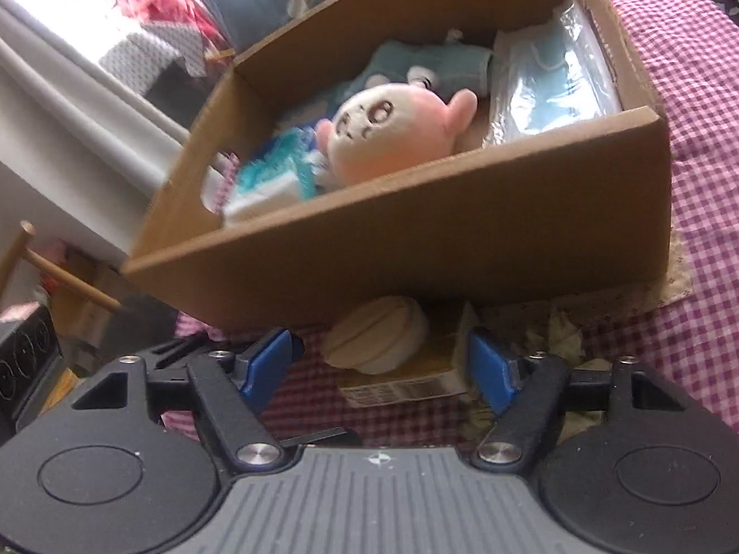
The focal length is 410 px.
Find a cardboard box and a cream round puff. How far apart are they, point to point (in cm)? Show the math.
Cardboard box: at (438, 246), depth ≈ 18.4 cm
Cream round puff: at (377, 340), depth ≈ 19.9 cm
Difference in the image plane ≈ 5.4 cm
Depth difference = 19.9 - 18.4 = 1.5 cm
Straight-line distance = √(difference in the image plane² + depth difference²) = √(5.4² + 1.5²) = 5.6 cm
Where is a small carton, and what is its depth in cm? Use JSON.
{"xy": [415, 379], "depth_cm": 18.8}
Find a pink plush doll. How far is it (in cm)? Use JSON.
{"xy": [388, 134], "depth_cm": 25.9}
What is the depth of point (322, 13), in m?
0.349
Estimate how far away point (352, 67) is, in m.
0.401
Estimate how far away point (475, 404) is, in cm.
19.2
